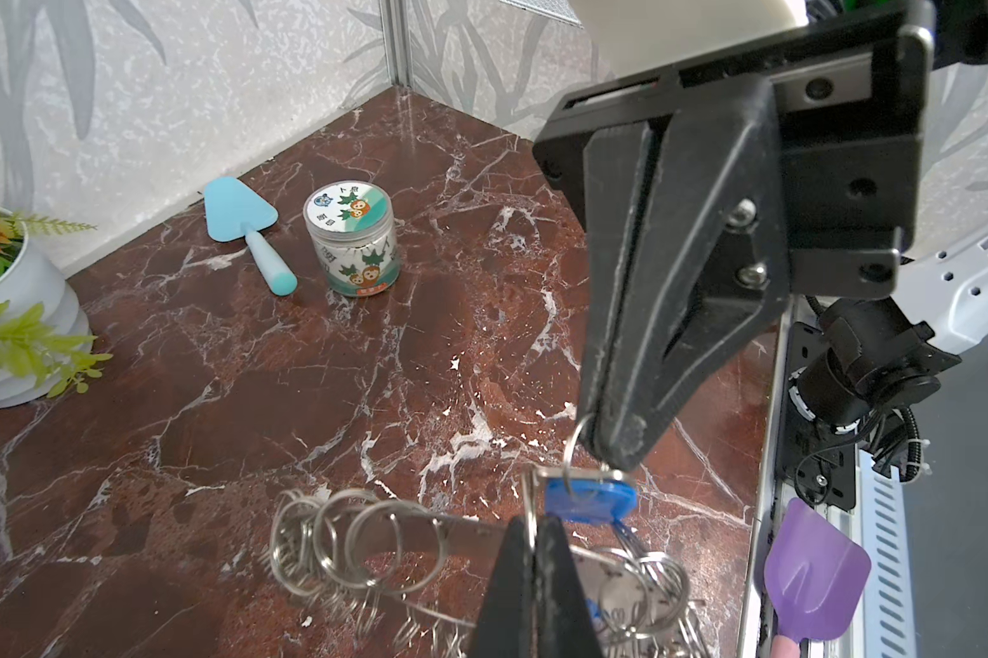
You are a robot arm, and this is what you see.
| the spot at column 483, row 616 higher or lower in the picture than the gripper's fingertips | Lower |
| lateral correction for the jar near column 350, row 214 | Left |
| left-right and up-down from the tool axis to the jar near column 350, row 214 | Left 18 centimetres, down 4 centimetres |
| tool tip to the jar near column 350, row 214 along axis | 36 centimetres |
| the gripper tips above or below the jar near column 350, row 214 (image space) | Below |
